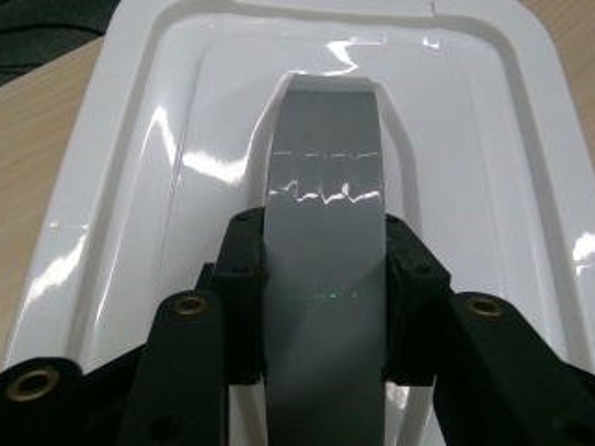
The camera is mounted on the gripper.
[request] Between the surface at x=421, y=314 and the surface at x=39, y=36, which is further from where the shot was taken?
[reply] The surface at x=39, y=36 is further.
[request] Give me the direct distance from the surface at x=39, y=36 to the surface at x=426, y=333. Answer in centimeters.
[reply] I get 157.6 centimeters.
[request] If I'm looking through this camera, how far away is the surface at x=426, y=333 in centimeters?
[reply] Approximately 7.5 centimeters.
